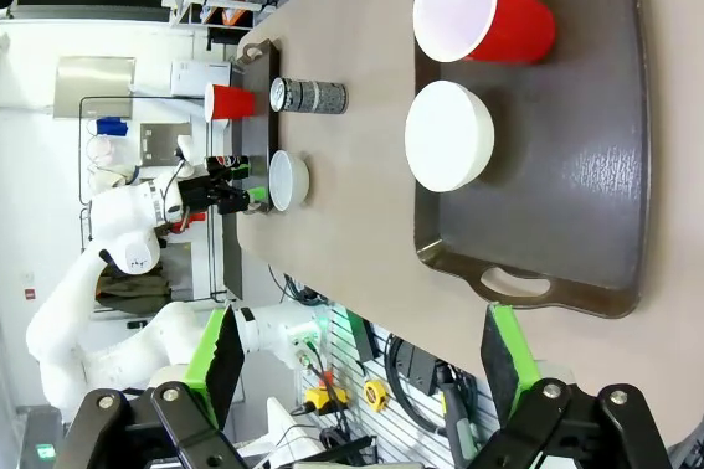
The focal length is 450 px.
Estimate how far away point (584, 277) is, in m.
0.366
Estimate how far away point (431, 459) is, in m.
0.775
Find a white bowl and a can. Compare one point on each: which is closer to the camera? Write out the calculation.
White bowl: at (450, 133), depth ≈ 43.3 cm
Can: at (289, 96), depth ≈ 65.3 cm
Compare the depths: 43.3 < 65.3
Answer: white bowl
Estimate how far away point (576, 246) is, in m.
0.373
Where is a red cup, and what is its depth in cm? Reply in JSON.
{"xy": [474, 13], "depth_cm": 34.8}
